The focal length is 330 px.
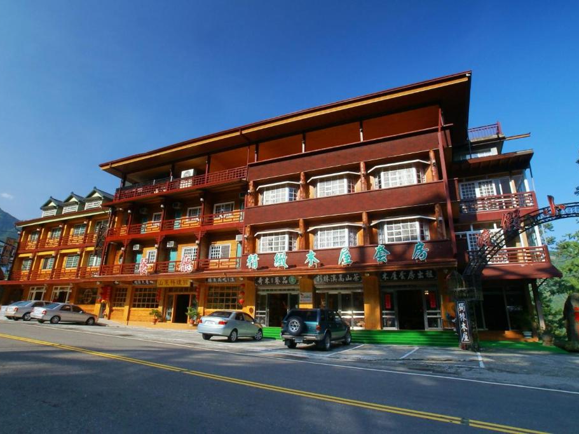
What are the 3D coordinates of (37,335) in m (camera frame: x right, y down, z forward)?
(-10.72, 5.02, 14.24)

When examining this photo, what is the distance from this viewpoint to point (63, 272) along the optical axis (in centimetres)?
3359

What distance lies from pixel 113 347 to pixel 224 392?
7296mm

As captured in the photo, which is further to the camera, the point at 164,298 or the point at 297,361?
the point at 164,298

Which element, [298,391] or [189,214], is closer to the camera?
[298,391]

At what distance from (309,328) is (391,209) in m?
8.95

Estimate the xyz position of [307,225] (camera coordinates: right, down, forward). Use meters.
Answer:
(1.19, 0.59, 21.93)

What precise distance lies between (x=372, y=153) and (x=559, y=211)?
418 inches

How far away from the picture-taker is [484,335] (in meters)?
18.3

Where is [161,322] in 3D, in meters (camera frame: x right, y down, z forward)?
(-9.90, 8.14, 25.69)

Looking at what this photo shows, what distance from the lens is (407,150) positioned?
20.1 m

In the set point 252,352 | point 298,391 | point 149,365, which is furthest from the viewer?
point 252,352

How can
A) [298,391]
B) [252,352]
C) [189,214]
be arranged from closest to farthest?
1. [298,391]
2. [252,352]
3. [189,214]

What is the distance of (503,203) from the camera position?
20361 millimetres

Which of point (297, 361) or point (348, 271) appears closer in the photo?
point (297, 361)

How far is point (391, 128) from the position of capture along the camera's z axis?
79.0 ft

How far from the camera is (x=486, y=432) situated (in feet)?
15.3

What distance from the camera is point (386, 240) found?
19.3 m

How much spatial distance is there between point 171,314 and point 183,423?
76.7ft

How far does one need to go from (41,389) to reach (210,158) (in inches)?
925

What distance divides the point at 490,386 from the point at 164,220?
25.3 metres

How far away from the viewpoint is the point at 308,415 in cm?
507

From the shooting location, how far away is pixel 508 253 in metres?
18.6
